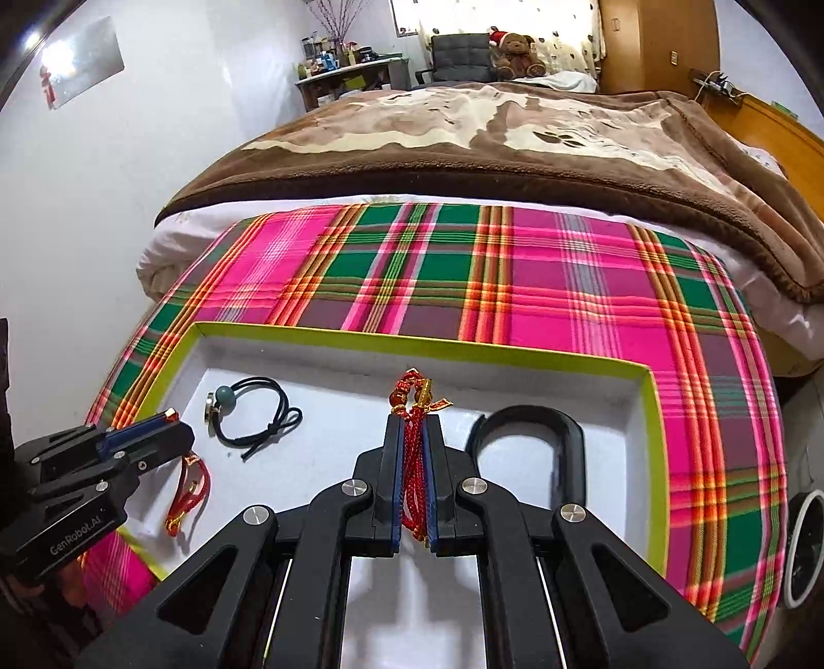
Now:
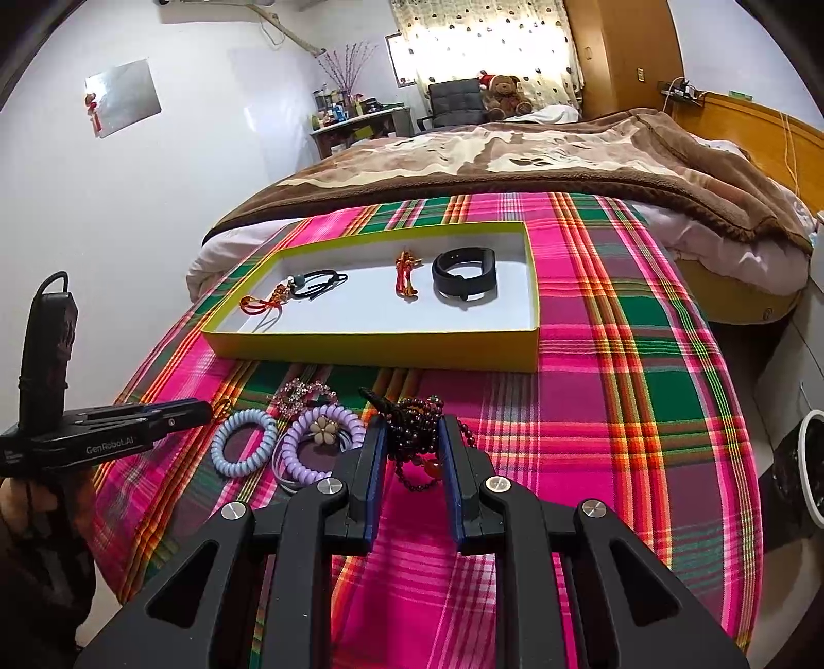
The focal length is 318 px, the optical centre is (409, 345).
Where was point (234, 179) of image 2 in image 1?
[205, 137]
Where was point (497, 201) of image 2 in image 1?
[556, 232]
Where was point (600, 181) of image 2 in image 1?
[671, 202]
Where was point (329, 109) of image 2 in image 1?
[318, 57]
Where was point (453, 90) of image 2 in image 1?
[458, 44]
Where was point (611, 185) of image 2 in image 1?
[684, 209]
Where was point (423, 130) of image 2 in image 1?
[421, 83]
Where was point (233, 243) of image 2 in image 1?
[181, 233]
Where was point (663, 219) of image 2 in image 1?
[732, 264]
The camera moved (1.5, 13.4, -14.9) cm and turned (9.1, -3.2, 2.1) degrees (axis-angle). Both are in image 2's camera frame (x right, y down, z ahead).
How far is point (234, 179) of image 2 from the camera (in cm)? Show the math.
In image 1: (205, 137)
Lens distortion: too large to triangulate
Depth by eye ≈ 148.5 cm
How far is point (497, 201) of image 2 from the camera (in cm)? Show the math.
In image 1: (556, 232)
Lens distortion: too large to triangulate
Depth by eye ≈ 38.8 cm
